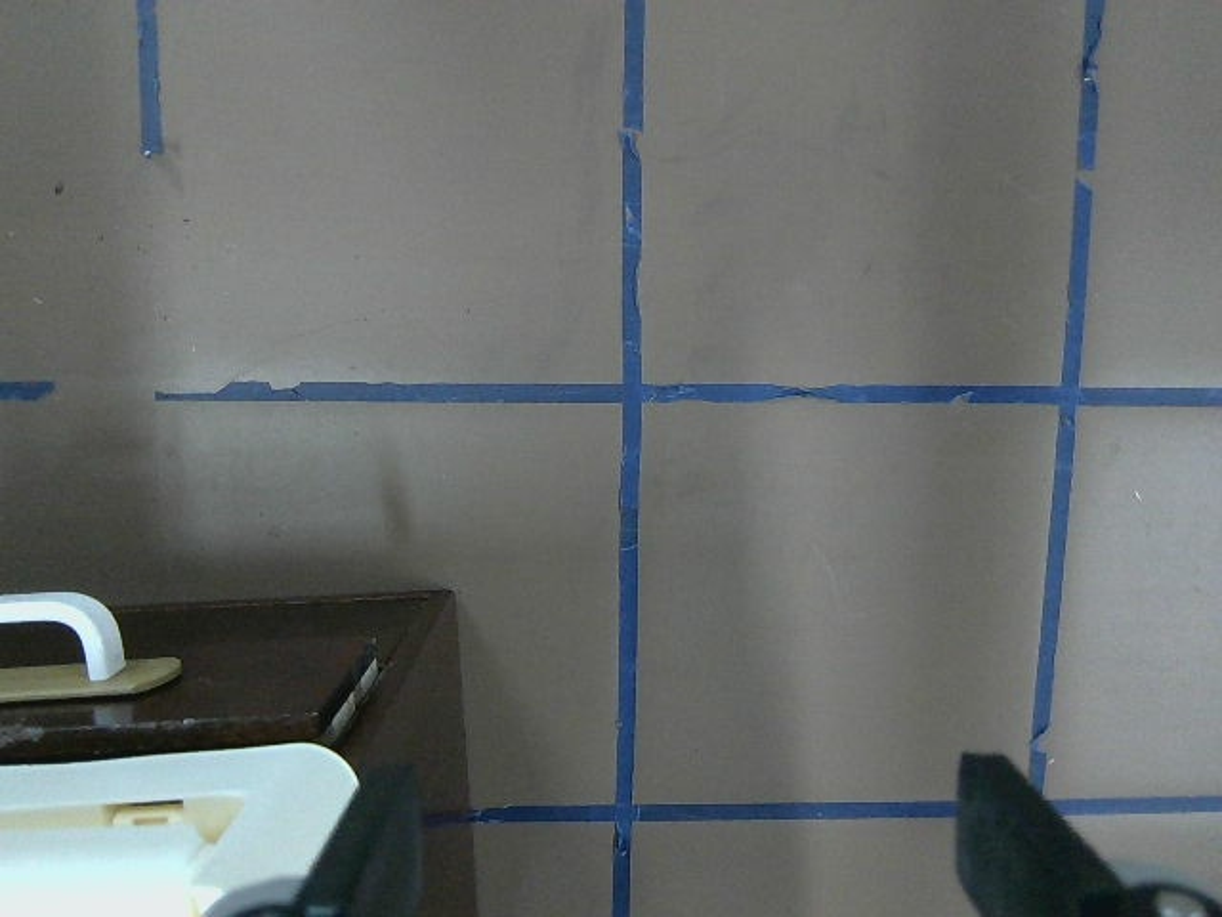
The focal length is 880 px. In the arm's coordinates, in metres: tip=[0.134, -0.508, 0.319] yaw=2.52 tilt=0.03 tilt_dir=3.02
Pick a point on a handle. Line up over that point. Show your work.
Handle: at (73, 610)
Going straight down, the gripper lands at: (625, 518)
Gap right in the image ≈ -0.228 m
Gap up in the image ≈ -0.015 m
Image right, in the arm's axes = (cos(yaw), sin(yaw)) = (cos(2.52), sin(2.52)) = (-0.813, 0.582)
Image up, in the arm's axes = (-sin(yaw), cos(yaw)) = (-0.582, -0.813)
Move = gap right * image right + gap up * image up = -0.228 * (-0.813, 0.582) + (-0.015) * (-0.582, -0.813) = (0.194, -0.121) m
Target = tip + move = (0.134, -0.508) + (0.194, -0.121) = (0.328, -0.629) m
Distance to move = sqrt(0.194^2 + (-0.121)^2) = 0.229 m
Lined up already (within 0.02 m)? 0.229 >= 0.02, so no
